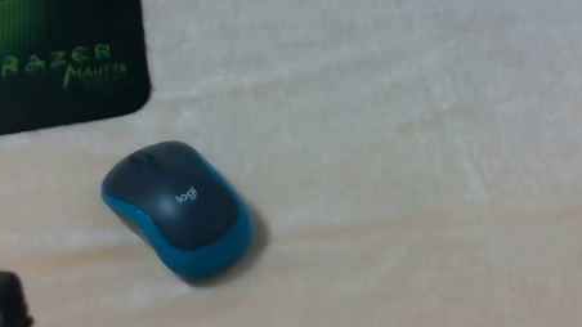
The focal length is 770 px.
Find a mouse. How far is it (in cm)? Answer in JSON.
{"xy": [165, 189], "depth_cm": 40.2}
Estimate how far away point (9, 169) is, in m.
0.46
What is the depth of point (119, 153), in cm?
46.9
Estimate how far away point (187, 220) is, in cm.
39.2
